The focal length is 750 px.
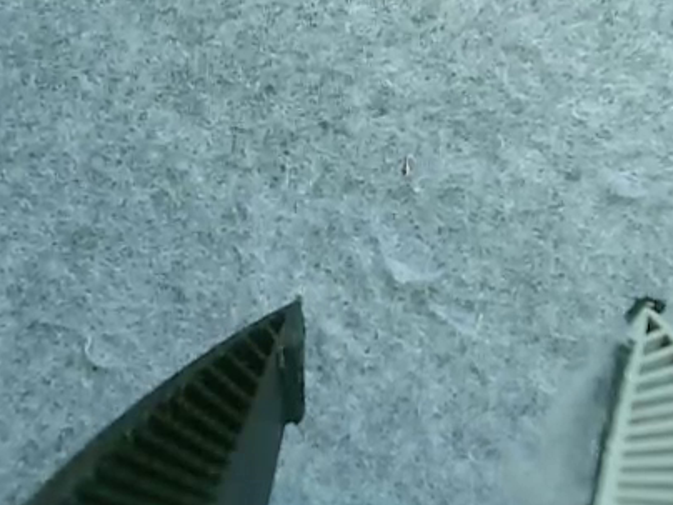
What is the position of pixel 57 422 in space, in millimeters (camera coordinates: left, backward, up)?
(62, -170, -38)

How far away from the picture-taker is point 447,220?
0.17 metres

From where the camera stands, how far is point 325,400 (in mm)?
168

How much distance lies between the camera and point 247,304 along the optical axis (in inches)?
6.77

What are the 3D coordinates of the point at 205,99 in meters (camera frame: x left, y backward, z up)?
(0.032, -0.180, 0.037)

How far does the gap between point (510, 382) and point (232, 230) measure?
7.1cm

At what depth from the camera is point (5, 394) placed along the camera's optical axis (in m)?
0.17

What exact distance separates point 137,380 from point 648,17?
5.77 inches

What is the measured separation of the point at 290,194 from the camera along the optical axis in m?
0.18

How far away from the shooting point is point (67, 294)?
0.17m

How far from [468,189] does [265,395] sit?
8.1 cm

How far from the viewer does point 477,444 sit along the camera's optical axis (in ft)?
0.54

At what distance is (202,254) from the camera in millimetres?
174

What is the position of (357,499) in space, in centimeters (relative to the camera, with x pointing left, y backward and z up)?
(-0.4, -16.5, -5.3)

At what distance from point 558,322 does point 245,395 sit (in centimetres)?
8.6

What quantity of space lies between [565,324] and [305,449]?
6.4cm

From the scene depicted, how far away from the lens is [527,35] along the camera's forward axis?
17.9cm

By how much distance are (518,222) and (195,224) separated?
0.245ft
